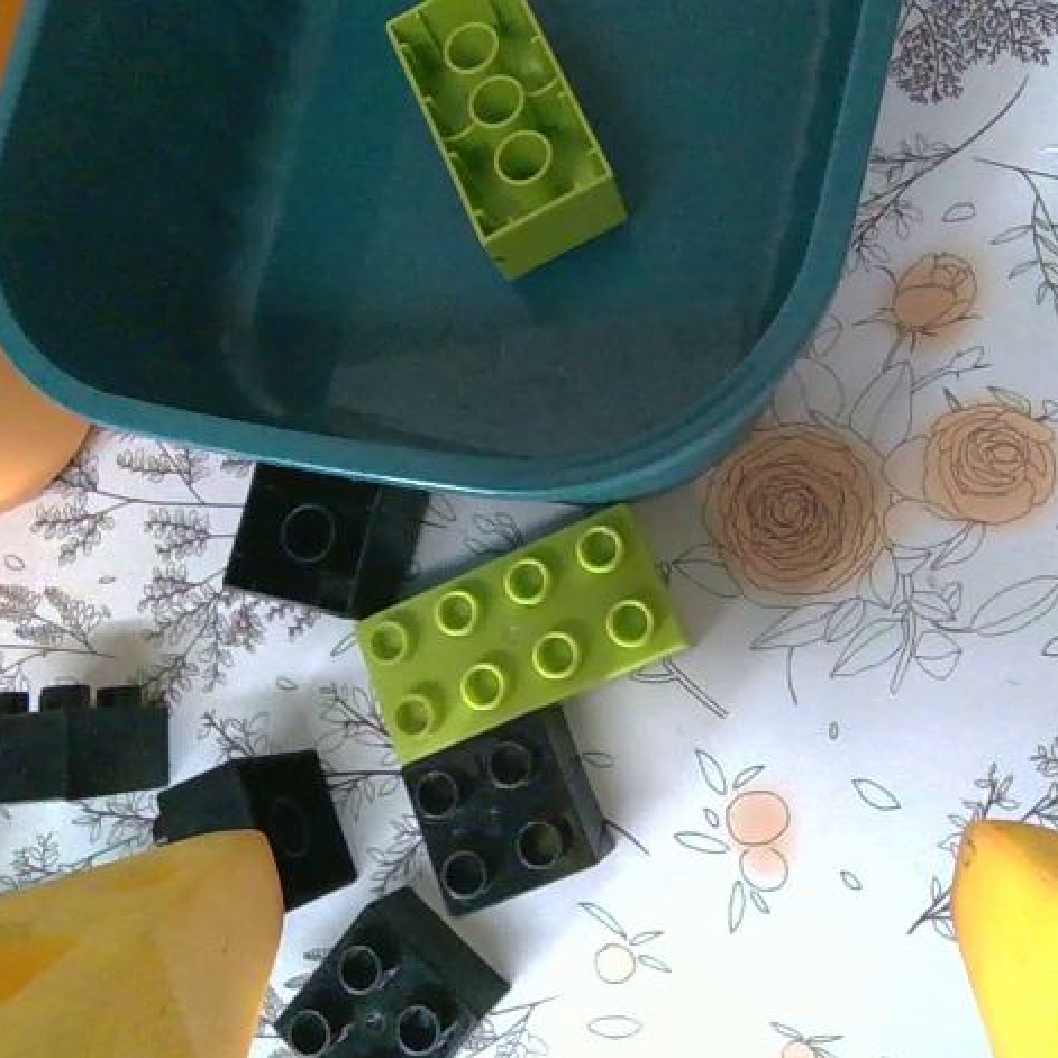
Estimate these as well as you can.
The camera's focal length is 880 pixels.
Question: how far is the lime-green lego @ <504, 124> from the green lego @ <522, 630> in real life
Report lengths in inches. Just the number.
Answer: 4.3

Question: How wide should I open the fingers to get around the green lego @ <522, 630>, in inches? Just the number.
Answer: 1.3

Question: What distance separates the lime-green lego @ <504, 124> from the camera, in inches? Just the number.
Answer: 7.5

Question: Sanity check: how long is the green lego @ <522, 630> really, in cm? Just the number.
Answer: 6.4

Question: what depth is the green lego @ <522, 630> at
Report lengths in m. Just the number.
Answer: 0.178

